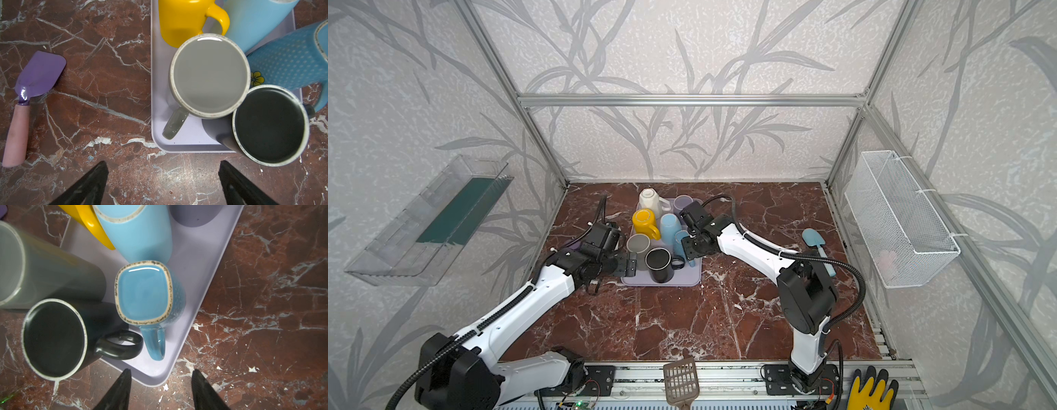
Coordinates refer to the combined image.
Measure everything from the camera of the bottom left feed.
The along-axis distance from the fingertips to the lilac tray at column 195, row 266 works out to fourteen centimetres.
Relative to where the jaws point in the wrist view, the dotted blue mug at column 143, row 294 is six centimetres up.
Compared with the fingertips, the dotted blue mug at column 143, row 294 sits off to the side by one centimetre to the left.
The side-to-side move that centers the gripper on the lilac tray at column 195, row 266 is six centimetres to the right.
The axial distance from the jaws to the dotted blue mug at column 143, row 294 is three centimetres.
